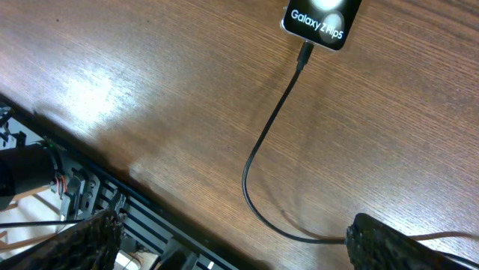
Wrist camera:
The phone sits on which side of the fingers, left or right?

right

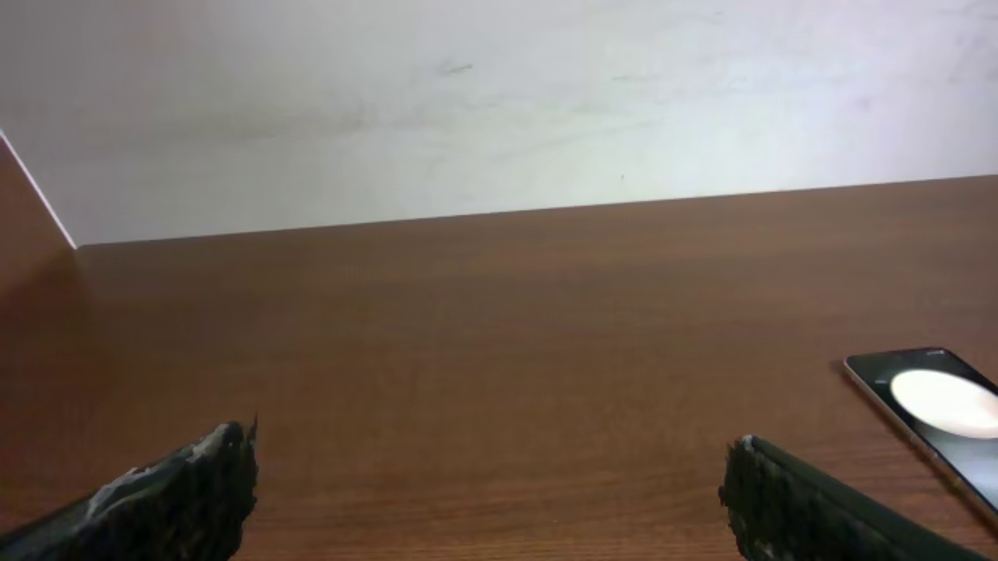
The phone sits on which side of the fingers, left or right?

right

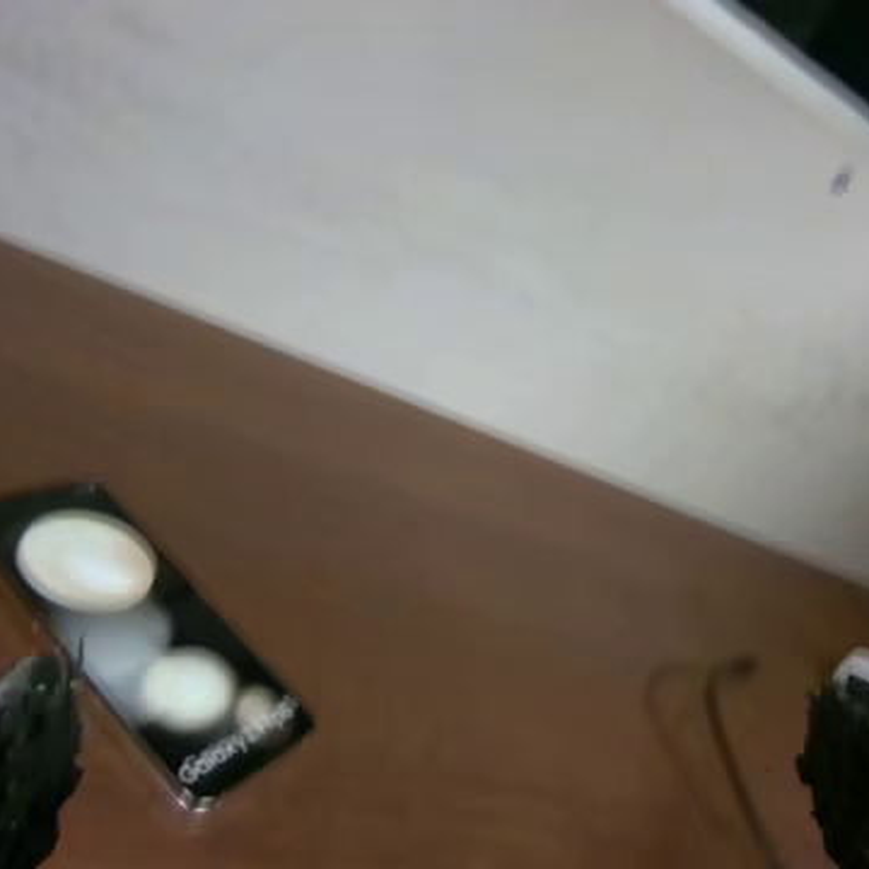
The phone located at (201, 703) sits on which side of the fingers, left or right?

left

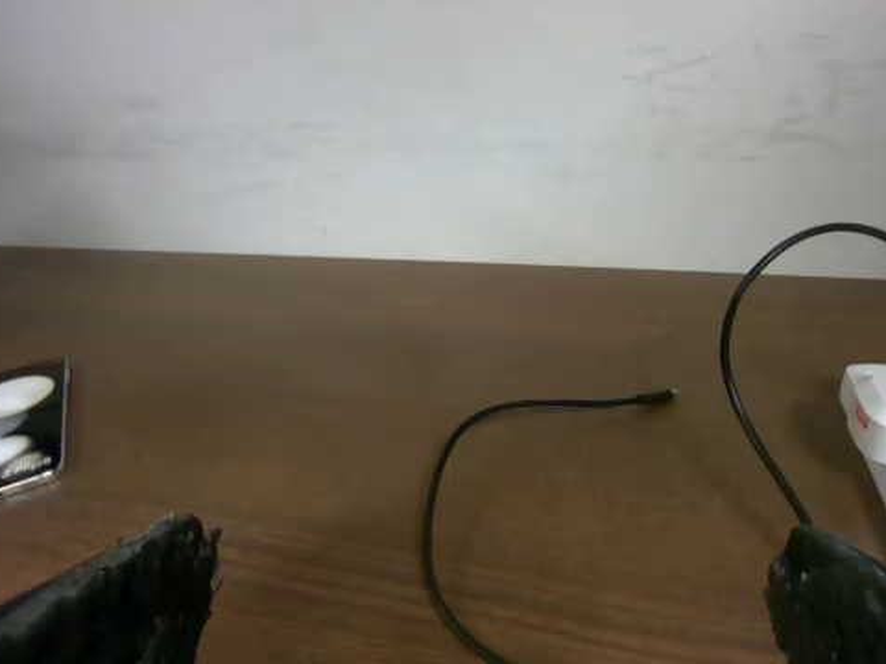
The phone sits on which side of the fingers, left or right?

left

